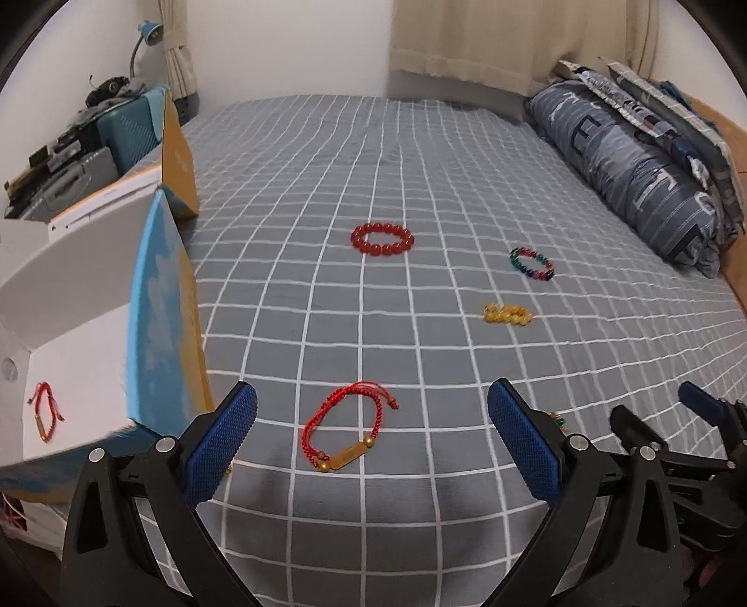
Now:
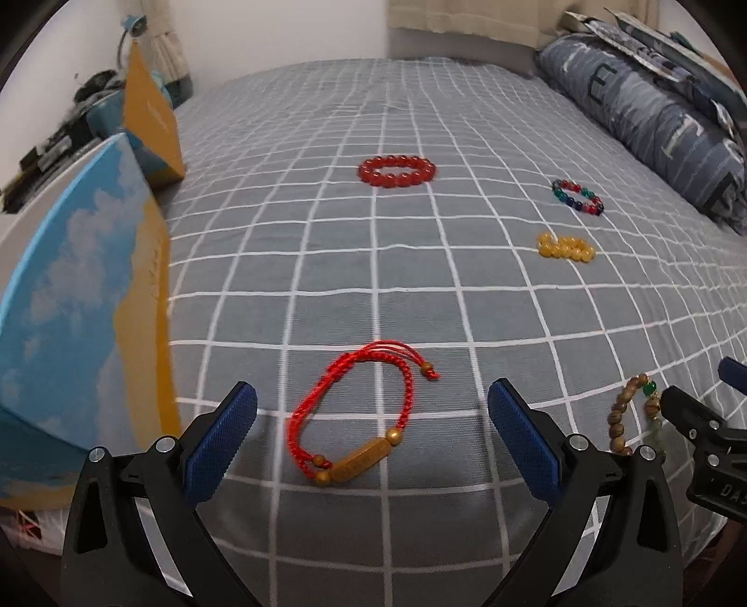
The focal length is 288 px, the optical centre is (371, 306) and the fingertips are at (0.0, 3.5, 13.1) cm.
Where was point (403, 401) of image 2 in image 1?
[375, 421]
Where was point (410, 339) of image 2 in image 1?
[381, 380]
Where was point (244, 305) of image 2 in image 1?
[267, 349]
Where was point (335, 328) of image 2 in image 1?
[332, 369]
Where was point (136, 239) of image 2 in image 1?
[179, 288]
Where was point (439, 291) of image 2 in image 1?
[404, 348]
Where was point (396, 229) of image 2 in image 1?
[378, 296]
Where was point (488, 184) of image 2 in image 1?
[455, 254]
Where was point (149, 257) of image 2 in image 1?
[188, 302]
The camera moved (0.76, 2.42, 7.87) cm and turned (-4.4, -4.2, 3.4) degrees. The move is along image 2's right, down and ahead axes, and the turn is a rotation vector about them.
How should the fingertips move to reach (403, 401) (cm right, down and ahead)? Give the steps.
In image 1: (375, 421)
Lens distortion: small
Corrected for the turn = (375, 421) rotated by (4.4, 4.2, -3.4) degrees = (402, 395)
Disparity in y = 395 - 401 = -6 px, too small to triangulate
Estimated depth ~ 13.1 cm
Right of the camera ~ 1.5 cm
Down from the camera ~ 4.5 cm
From the fingertips = (right, down, depth) - fingertips = (1.5, 4.5, 13.1) - (0.0, 3.5, 13.1) = (1.5, 1.0, 0.0) cm
Is that point where the fingertips would close? maybe
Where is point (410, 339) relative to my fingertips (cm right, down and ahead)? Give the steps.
In image 1: (381, 380)
Lens distortion: too large to triangulate
Estimated depth ~ 15.0 cm
Right of the camera = (x - centre x) * depth / focal length = (410 - 371) * 15.0 / 288 = 2.0 cm
Down from the camera = (y - centre y) * depth / focal length = (339 - 306) * 15.0 / 288 = 1.7 cm
From the fingertips = (right, down, depth) - fingertips = (2.0, 1.7, 15.0) - (0.0, 3.5, 13.1) = (2.0, -1.8, 1.9) cm
Is that point where the fingertips would close? no
